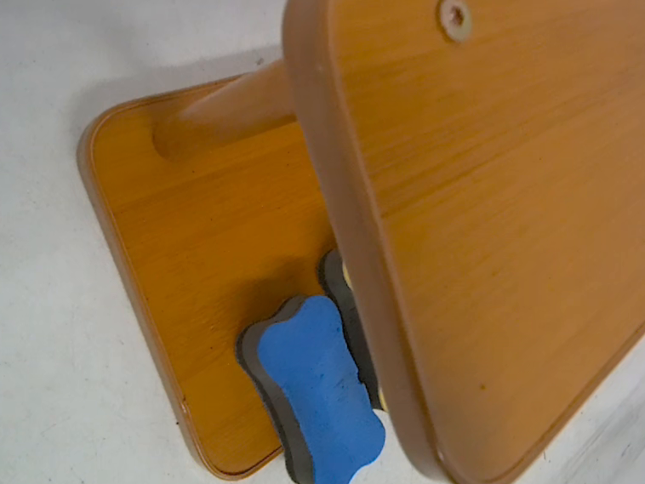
Can you estimate how wide the blue eraser located at [297, 363] actually is (meters)?
0.036 meters, roughly.

What length does the blue eraser located at [297, 363] have (meters)?
close to 0.069 meters

